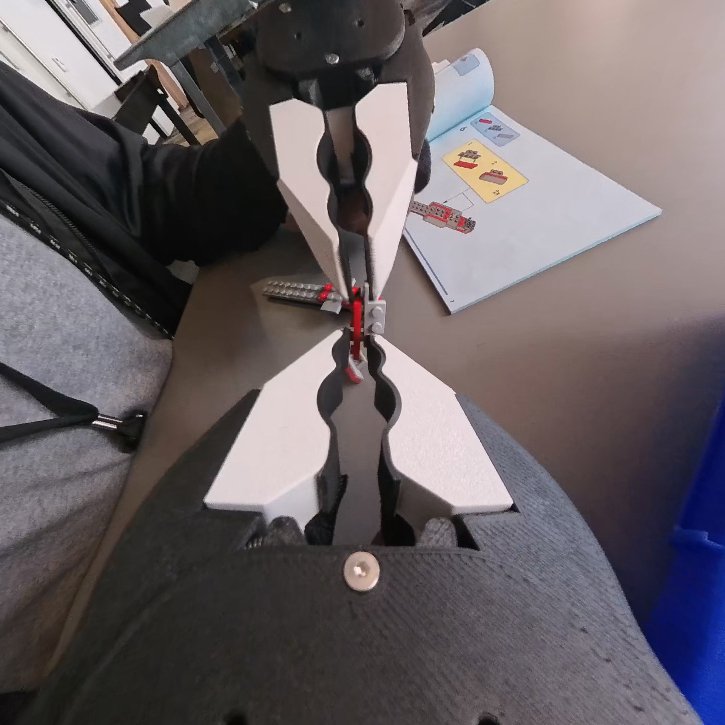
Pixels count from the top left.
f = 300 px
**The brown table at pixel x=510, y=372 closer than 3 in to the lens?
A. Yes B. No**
B. No

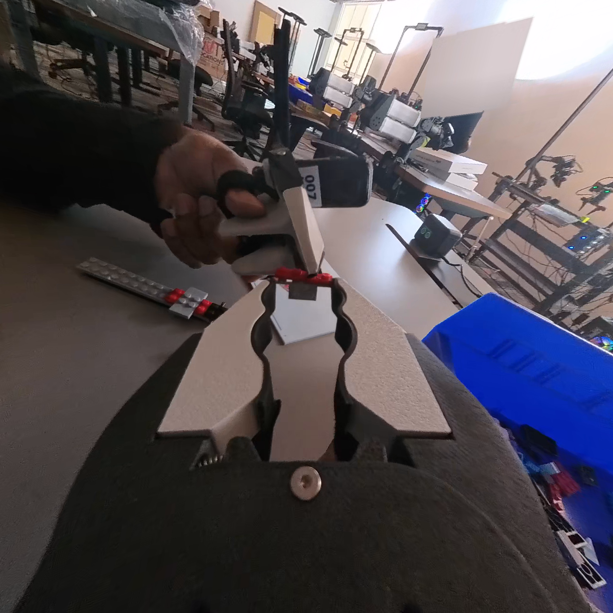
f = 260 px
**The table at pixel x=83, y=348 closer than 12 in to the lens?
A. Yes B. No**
A. Yes

